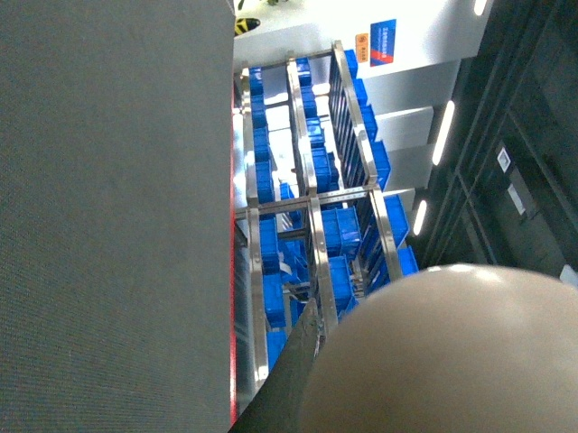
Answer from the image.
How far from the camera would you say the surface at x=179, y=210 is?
roughly 47.4 centimetres
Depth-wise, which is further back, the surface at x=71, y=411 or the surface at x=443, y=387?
the surface at x=71, y=411
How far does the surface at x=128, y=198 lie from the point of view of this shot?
roughly 35.4 centimetres
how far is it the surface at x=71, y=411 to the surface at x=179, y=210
roughly 27.6 centimetres
